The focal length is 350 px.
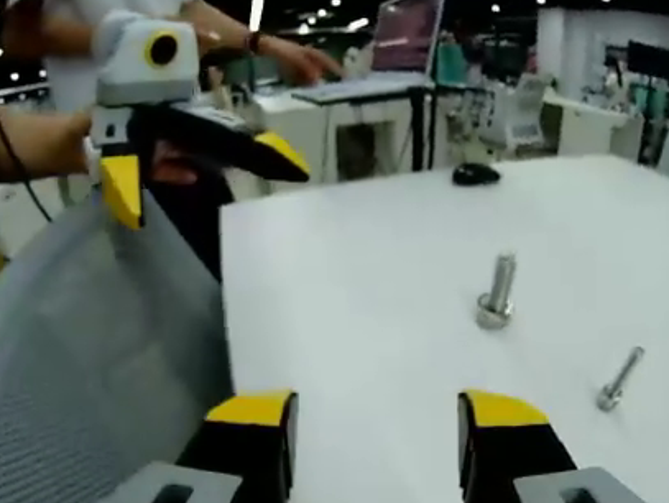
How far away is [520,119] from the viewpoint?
2.05 metres

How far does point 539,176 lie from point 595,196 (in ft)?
0.45

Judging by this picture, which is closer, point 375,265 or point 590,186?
point 375,265

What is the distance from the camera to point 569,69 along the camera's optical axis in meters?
3.93

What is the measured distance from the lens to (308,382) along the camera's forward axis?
0.26m

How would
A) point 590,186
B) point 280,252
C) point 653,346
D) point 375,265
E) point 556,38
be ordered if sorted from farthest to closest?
point 556,38 → point 590,186 → point 280,252 → point 375,265 → point 653,346

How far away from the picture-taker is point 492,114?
2048mm

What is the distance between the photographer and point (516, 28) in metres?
4.18

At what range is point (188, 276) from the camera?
0.34 m

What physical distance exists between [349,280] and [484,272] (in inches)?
5.92

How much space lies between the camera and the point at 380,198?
1.872 feet

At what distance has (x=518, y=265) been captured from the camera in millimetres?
370

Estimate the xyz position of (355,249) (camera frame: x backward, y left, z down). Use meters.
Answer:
(-0.429, -0.026, -0.003)

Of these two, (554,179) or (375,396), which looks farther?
(554,179)

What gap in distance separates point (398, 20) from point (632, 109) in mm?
3626

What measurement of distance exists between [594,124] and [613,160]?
2570 mm

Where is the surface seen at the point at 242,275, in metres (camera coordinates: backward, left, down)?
(-0.392, 0.106, 0.028)

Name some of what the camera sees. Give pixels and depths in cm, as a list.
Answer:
- laptop (410, 25): 73.1 cm
